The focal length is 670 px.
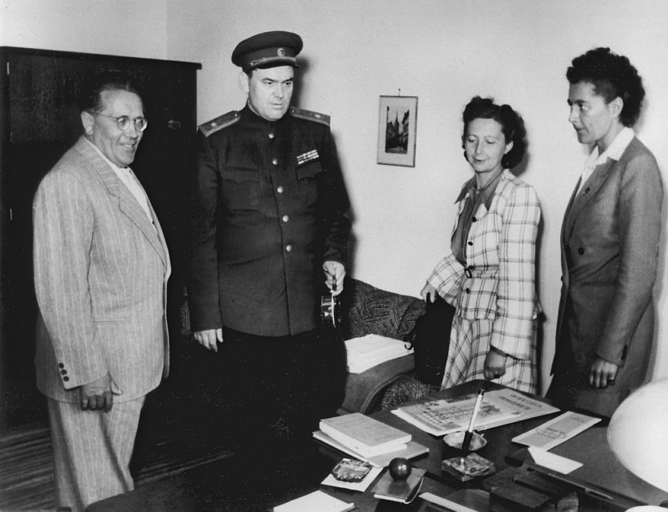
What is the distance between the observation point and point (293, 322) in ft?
9.39

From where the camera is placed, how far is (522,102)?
2879 mm

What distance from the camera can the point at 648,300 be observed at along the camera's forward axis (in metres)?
2.22

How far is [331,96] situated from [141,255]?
5.38ft

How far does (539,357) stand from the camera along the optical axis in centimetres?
289

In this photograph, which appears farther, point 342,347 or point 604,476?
point 342,347

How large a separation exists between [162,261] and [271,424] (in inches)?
37.0

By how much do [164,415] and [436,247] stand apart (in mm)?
1654

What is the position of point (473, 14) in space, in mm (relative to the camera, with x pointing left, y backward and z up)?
(-631, -3021, 1088)

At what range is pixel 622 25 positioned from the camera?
8.33 feet

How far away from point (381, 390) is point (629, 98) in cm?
154

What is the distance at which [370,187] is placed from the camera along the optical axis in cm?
358

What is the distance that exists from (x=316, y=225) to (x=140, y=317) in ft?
2.75

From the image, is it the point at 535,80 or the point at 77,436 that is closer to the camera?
the point at 77,436

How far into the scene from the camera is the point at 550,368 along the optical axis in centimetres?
280

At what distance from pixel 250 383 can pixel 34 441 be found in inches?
49.6

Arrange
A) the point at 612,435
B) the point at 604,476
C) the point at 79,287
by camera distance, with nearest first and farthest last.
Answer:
the point at 612,435
the point at 604,476
the point at 79,287

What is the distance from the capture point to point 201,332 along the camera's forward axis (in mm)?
2725

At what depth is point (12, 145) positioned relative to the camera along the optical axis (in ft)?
11.7

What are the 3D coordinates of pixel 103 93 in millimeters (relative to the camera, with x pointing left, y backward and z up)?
(901, -2615, 636)

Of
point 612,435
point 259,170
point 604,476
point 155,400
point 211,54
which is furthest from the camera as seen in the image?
point 211,54

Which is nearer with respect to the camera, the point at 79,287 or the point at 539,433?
the point at 539,433

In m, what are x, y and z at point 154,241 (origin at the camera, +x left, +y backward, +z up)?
(0.66, -2.48, 0.05)
